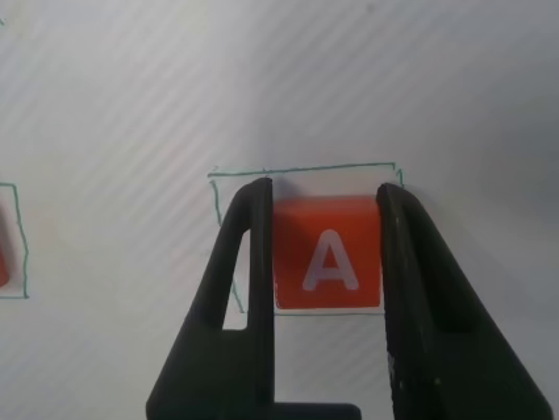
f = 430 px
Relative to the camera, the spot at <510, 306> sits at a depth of 13cm.
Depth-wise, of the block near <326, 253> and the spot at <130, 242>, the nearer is the block near <326, 253>.
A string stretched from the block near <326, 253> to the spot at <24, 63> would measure 11cm.
